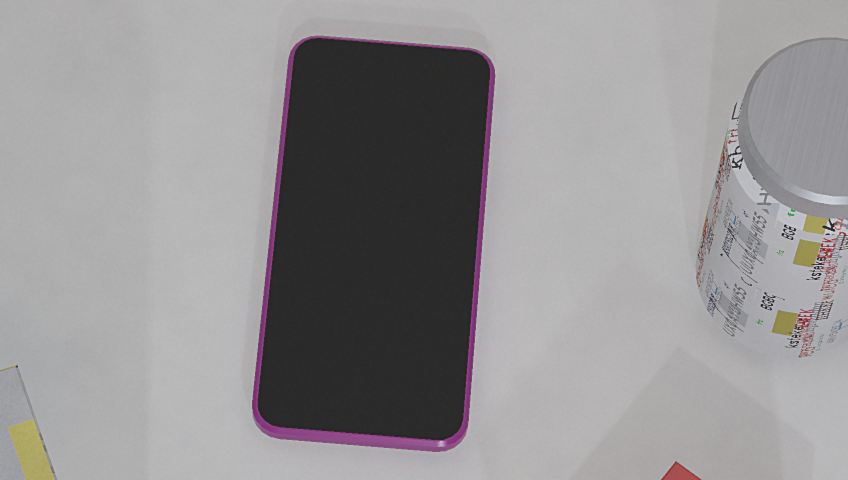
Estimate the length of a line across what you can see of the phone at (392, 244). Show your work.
True size ≈ 7.7 cm
Edges: (270, 235), (481, 252)
Size in the image = √((481 - 270)² + (252 - 235)²) = 212 px
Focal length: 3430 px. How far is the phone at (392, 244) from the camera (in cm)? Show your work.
Depth = focal length · true size / size in the image = 3430 · 7.7 / 212 = 124.6 cm
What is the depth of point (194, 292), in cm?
124.3
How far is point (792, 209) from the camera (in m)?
1.135
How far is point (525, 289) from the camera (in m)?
1.247
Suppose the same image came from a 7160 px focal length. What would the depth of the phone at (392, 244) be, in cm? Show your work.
Depth = focal length · true size / size in the image = 7160 · 7.7 / 212 = 260.1 cm
